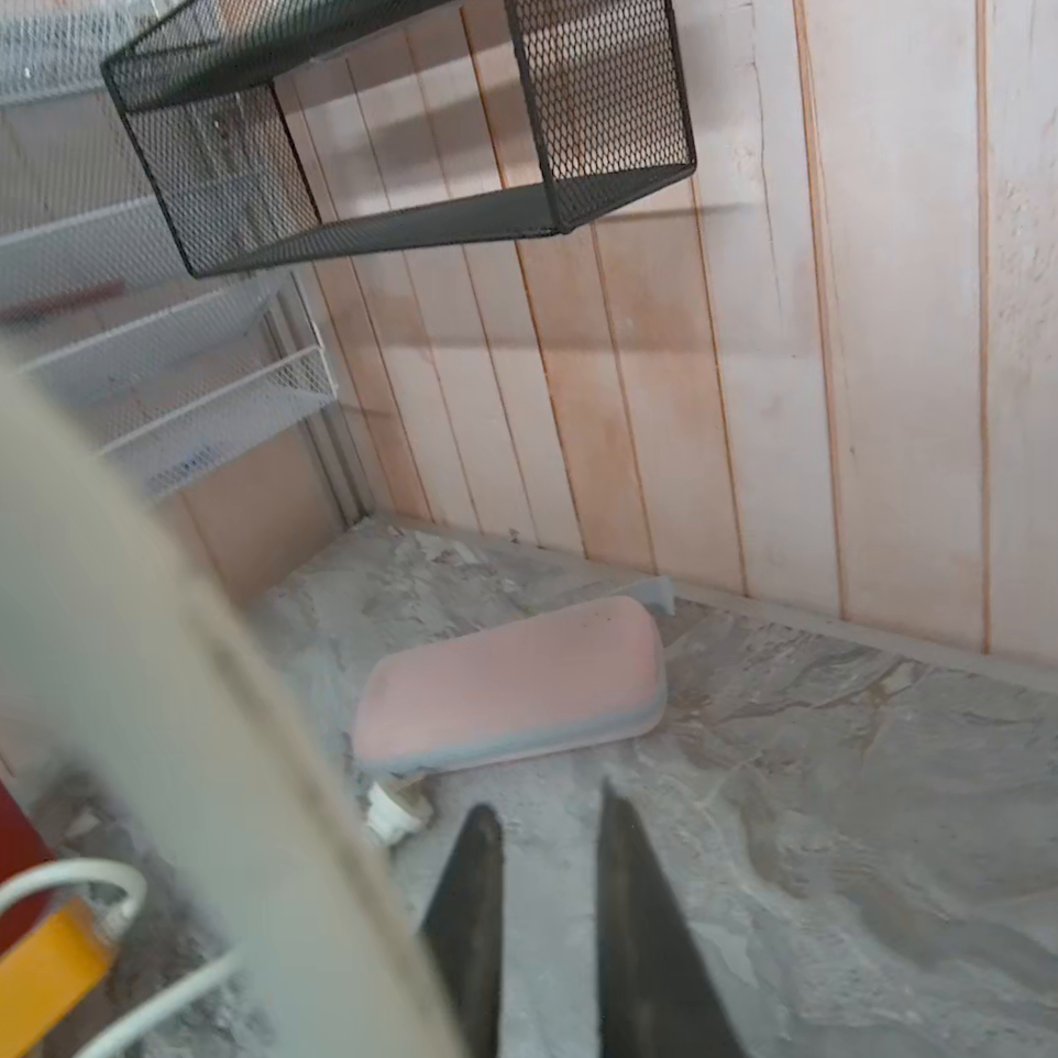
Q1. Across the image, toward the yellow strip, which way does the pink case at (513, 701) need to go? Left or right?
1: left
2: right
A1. 1

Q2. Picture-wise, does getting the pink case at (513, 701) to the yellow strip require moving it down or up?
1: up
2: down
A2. 2

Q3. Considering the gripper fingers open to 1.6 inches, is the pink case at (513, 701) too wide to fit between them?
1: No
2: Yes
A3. 2

